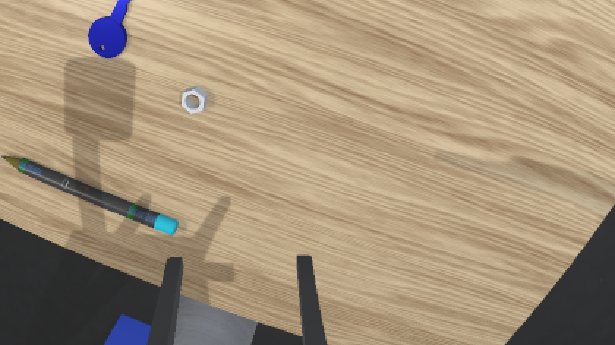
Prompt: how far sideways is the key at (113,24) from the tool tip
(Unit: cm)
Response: left: 7.3 centimeters

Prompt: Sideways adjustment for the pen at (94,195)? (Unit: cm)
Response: left: 10.5 centimeters

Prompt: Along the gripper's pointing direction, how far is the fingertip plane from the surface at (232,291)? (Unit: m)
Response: 0.113 meters

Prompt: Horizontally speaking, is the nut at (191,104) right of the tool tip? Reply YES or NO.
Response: NO

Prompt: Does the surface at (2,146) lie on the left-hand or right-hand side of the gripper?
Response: left

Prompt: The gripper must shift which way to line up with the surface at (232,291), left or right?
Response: left

